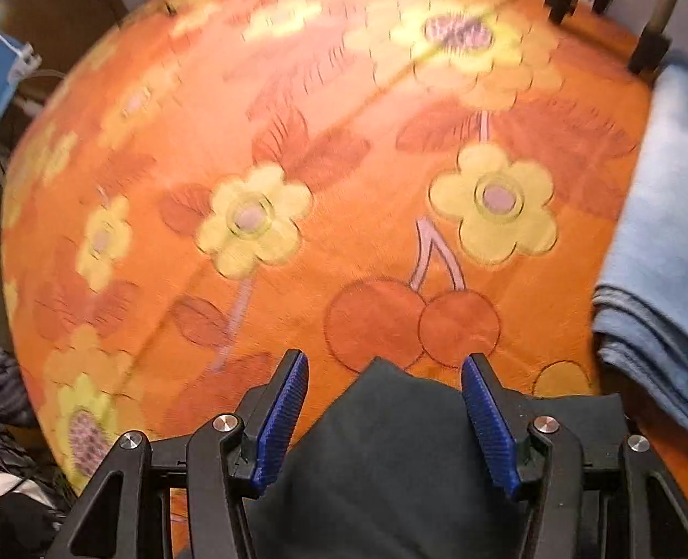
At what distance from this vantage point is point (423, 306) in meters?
0.146

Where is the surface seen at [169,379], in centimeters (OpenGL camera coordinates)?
(-9.8, -5.5, -16.4)

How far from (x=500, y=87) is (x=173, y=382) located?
256mm

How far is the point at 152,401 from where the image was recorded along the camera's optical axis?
0.163m

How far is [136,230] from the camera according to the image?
0.194m

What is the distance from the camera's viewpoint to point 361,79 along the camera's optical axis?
186 millimetres

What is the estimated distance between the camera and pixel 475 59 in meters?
0.175

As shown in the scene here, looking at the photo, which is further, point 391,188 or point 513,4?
point 513,4

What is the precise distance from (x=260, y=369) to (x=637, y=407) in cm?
18.9

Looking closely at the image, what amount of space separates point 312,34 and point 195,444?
26.6 cm

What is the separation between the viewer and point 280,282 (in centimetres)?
16.3

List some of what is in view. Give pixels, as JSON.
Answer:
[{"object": "pants", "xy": [385, 474]}]

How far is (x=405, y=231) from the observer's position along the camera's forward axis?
156mm

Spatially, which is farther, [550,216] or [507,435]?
[550,216]

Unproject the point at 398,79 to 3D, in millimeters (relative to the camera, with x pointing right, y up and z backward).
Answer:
(31, 123, -181)

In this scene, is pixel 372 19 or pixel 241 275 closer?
pixel 241 275

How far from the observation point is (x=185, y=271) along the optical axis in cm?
17.6

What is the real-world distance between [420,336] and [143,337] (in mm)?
156
